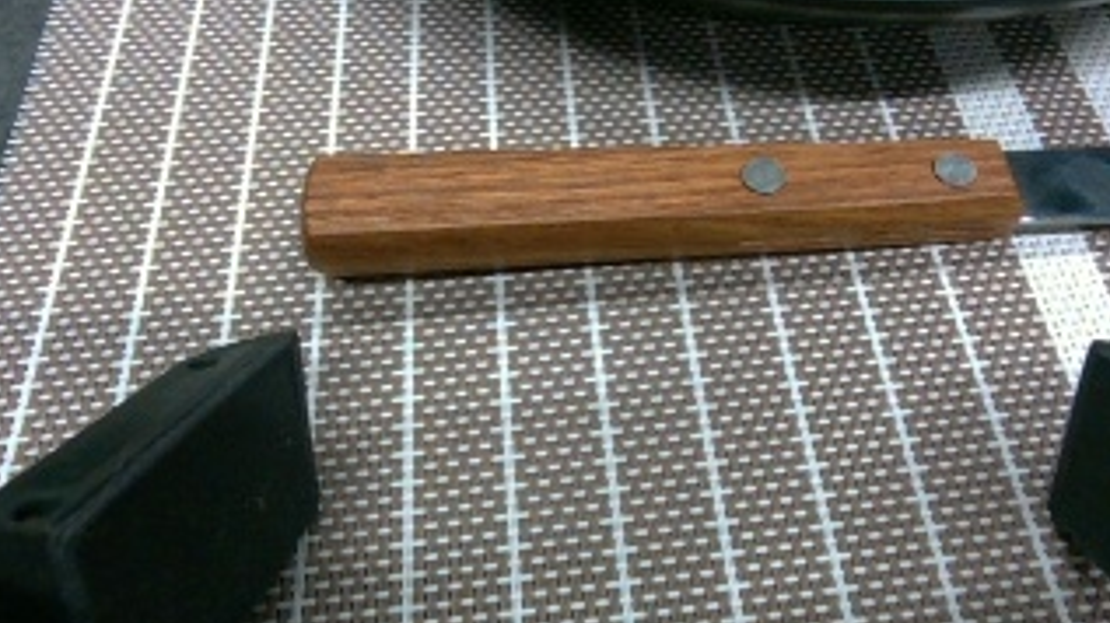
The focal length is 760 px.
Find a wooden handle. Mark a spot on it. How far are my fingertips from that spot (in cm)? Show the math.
Where the fingertips would meet: pixel (677, 390), depth ≈ 11.4 cm
Wooden handle: pixel (428, 211), depth ≈ 10.1 cm
Forward = object depth - fingertip depth = 10.1 - 11.4 = -1.3 cm
Right of the fingertips ≈ -3.4 cm
Down from the fingertips ≈ -2.5 cm
Distance = √(forward² + right² + down²) = √((-1.3)² + (-3.4)² + (-2.5)²) = 4.4 cm
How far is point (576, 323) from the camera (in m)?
0.108
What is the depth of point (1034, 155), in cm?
11.6
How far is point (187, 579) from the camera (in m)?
0.064
